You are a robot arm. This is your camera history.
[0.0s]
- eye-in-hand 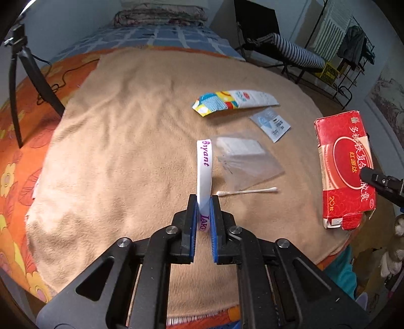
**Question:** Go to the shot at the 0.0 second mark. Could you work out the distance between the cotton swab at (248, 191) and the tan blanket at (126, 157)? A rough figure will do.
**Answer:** 140 millimetres.

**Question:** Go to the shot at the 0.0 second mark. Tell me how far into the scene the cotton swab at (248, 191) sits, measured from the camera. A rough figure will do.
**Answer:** 168 millimetres.

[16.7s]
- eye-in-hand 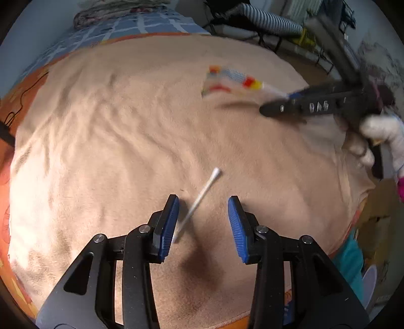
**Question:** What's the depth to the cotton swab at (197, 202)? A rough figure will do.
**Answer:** 127 millimetres.

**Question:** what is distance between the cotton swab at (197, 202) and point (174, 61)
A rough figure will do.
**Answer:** 228 millimetres.

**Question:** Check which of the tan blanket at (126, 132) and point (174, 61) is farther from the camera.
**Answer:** Point (174, 61).

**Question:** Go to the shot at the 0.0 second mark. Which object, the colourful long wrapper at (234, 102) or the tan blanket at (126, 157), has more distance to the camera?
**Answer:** The colourful long wrapper.

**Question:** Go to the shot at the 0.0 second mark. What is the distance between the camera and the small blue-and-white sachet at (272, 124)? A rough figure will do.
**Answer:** 251 millimetres.

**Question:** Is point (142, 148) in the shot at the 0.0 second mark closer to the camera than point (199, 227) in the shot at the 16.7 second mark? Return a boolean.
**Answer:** False

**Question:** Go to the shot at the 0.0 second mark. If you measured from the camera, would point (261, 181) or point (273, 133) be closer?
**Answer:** Point (261, 181).

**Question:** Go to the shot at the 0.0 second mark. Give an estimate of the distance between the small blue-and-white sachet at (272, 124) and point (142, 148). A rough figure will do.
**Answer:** 214 millimetres.

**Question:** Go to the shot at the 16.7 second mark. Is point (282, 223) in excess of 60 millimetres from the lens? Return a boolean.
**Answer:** True

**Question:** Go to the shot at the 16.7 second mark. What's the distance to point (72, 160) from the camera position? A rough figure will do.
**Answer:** 118 millimetres.

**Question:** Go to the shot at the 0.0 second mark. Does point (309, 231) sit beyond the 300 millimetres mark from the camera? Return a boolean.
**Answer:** False

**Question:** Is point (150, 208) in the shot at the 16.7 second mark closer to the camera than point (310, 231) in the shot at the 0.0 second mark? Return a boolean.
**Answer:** True

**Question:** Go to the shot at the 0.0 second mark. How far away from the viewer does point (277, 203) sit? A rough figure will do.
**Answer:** 169 millimetres.

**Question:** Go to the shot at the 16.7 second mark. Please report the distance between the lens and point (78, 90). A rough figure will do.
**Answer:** 159 millimetres.

